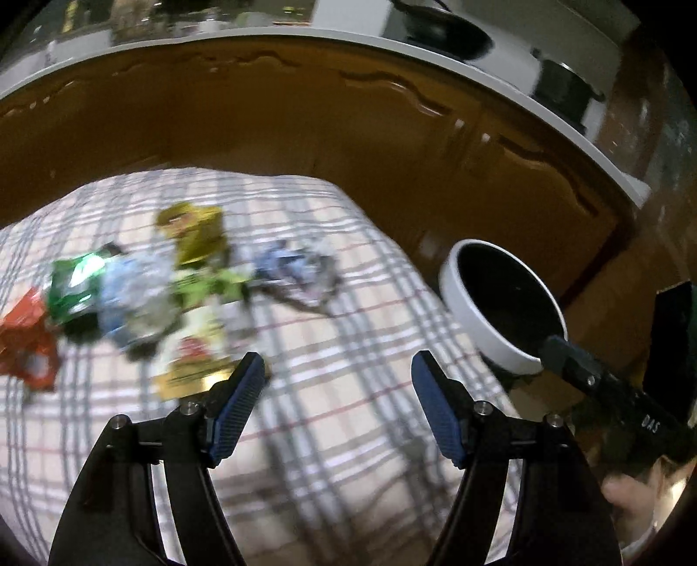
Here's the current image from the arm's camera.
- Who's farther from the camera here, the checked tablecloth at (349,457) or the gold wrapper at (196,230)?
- the gold wrapper
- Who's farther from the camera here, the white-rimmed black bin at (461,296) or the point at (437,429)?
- the white-rimmed black bin at (461,296)
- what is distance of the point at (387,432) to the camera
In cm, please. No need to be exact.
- 16 cm
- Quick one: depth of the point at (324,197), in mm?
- 345 mm
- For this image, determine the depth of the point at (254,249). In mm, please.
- 256 mm
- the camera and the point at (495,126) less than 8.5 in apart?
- no
